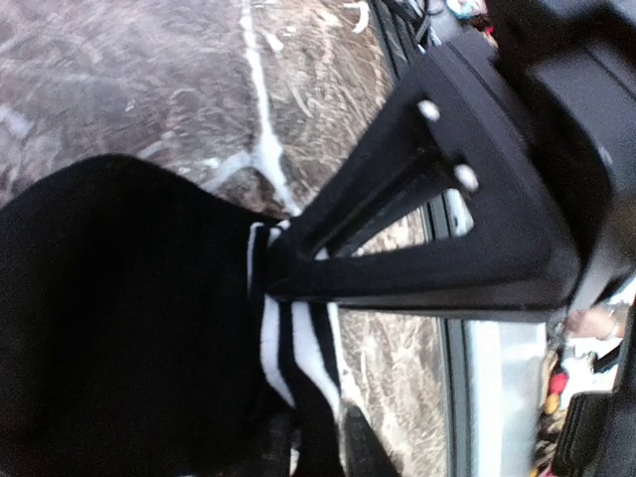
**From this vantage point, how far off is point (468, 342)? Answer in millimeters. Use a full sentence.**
In this image, the depth of point (468, 342) is roughly 222 mm.

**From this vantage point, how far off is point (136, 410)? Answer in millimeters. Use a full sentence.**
In this image, the depth of point (136, 410) is roughly 65 mm.

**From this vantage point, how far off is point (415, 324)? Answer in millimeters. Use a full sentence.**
In this image, the depth of point (415, 324) is roughly 170 mm.

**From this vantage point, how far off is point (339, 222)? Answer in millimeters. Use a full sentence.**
In this image, the depth of point (339, 222) is roughly 91 mm.

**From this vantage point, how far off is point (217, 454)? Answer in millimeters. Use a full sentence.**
In this image, the depth of point (217, 454) is roughly 78 mm.

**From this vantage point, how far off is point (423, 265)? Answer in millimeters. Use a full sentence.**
In this image, the depth of point (423, 265) is roughly 65 mm.

